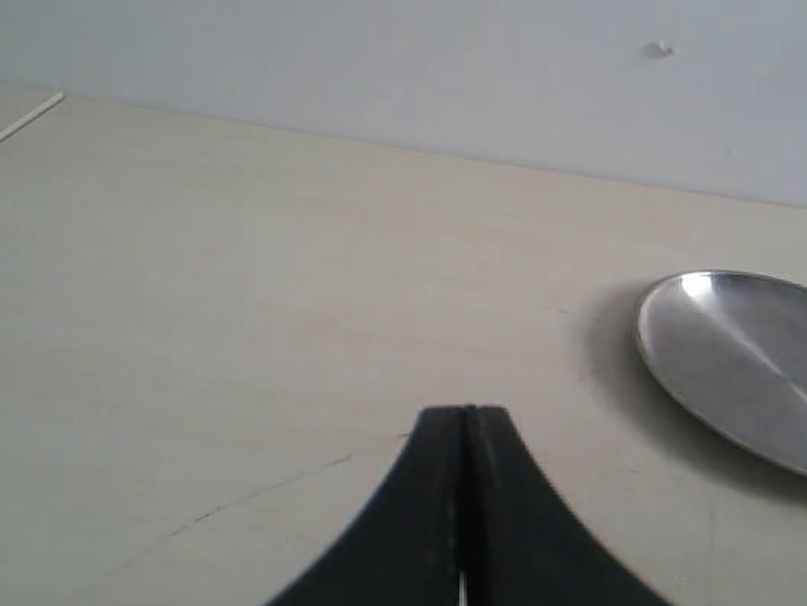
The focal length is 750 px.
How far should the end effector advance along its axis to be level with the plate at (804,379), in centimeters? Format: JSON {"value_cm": 32.2}
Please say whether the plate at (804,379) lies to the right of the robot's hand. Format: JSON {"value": true}
